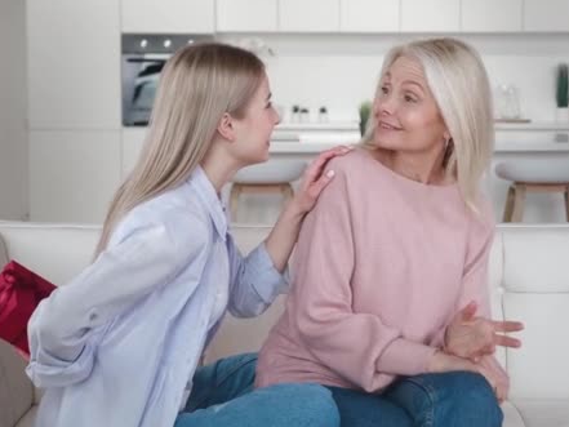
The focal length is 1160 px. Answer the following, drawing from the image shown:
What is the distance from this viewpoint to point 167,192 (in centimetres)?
187

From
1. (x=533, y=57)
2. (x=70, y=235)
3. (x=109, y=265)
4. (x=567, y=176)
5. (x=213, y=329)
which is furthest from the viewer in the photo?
(x=533, y=57)

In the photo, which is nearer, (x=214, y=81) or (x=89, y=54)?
(x=214, y=81)

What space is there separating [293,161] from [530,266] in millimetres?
3427

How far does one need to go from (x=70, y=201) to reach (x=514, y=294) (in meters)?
4.90

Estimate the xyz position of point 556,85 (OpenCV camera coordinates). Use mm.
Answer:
(1738, -815, 7416)

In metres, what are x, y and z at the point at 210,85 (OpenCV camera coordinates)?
(-0.12, -0.21, 1.94)

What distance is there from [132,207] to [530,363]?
43.7 inches

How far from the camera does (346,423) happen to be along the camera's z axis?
1.91m

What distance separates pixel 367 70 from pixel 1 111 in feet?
8.03

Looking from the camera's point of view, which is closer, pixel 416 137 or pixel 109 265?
pixel 109 265

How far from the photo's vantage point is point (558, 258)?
258 cm

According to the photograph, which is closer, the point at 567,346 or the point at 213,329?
the point at 213,329

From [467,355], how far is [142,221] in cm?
58

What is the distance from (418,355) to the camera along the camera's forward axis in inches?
75.9

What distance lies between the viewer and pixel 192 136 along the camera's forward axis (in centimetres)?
192

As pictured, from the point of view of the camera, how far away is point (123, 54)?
712 centimetres

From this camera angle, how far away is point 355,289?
6.80 feet

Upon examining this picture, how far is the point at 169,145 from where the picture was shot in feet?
6.26

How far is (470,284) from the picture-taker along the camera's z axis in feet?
6.87

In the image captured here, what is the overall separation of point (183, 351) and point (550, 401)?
105cm

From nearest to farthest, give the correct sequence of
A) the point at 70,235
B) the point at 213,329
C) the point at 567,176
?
the point at 213,329, the point at 70,235, the point at 567,176

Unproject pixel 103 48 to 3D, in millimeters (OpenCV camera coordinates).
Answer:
(-1098, -1004, 7047)
